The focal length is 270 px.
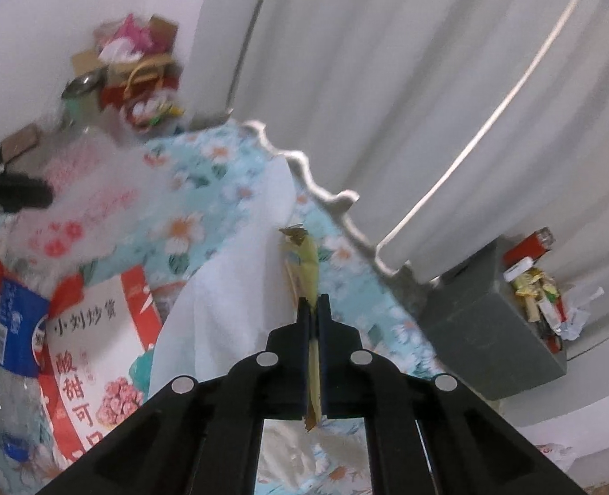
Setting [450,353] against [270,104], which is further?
[270,104]

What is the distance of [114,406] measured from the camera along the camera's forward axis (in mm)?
151

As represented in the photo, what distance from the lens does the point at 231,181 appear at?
1.145 ft

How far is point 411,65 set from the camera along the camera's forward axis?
0.662 m

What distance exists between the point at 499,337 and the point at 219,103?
5.195ft

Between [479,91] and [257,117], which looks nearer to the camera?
[479,91]

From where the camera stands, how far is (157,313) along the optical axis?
20.6 centimetres

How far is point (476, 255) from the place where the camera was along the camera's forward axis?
85.8cm

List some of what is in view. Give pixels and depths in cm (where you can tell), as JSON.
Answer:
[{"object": "blue-labelled plastic bottle", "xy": [12, 332]}, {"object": "red-and-white snack bag", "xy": [91, 345], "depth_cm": 16.5}, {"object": "yellow snack wrapper", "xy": [307, 256], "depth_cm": 13.1}, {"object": "grey cabinet", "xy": [491, 337], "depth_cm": 70.4}]

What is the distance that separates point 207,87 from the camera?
1142 millimetres

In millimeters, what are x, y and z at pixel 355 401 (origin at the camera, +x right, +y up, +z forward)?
(13, -42, 64)

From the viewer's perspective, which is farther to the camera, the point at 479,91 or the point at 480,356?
the point at 480,356

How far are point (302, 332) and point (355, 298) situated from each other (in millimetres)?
246

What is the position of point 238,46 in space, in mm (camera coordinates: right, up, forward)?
(-312, 919, 984)

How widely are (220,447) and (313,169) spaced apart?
1.199 metres

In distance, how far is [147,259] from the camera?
0.789 feet

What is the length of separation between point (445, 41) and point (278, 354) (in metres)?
0.884

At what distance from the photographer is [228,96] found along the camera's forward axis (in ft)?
3.918
